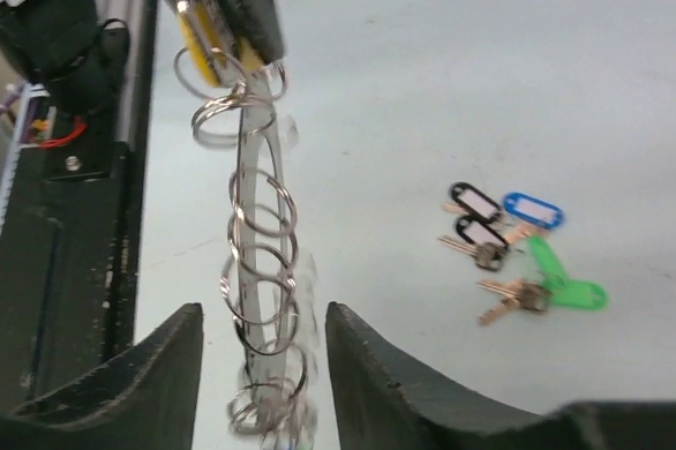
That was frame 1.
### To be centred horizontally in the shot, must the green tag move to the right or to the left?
Left

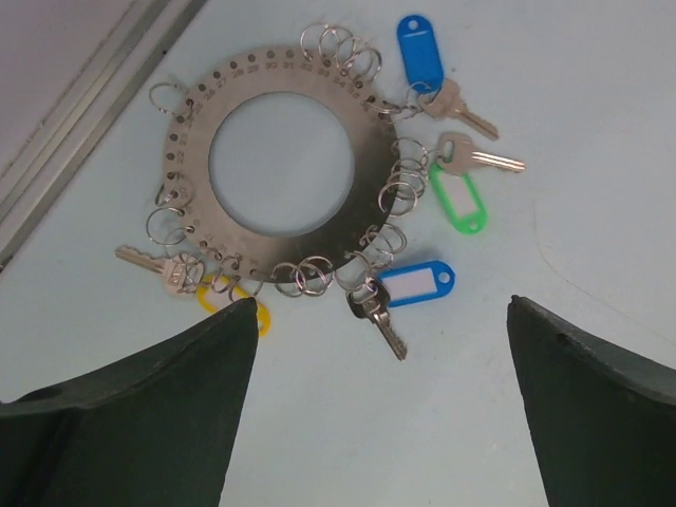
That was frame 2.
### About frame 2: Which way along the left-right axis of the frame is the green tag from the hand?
Right

